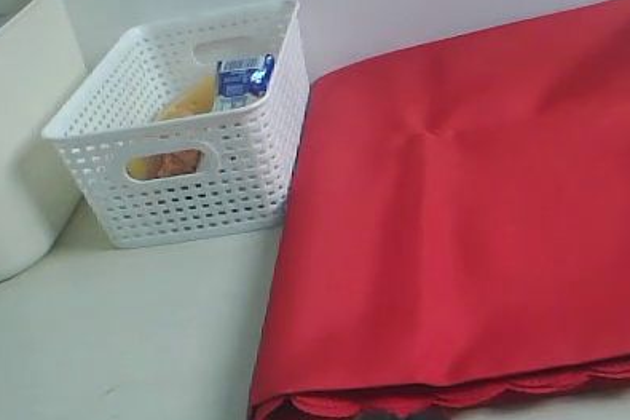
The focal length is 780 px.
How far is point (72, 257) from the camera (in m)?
0.538
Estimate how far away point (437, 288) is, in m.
0.414
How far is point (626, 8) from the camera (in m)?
0.617
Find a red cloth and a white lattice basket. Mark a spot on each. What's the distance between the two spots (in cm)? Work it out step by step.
Red cloth: pixel (539, 208), depth ≈ 46.9 cm
White lattice basket: pixel (235, 192), depth ≈ 50.9 cm
Offset across the image ≈ 19.1 cm
Depth offset = 50.9 - 46.9 = 4.0 cm
Distance = √(offset across the image² + depth offset²) = √(19.1² + 4.0²) = 19.5 cm
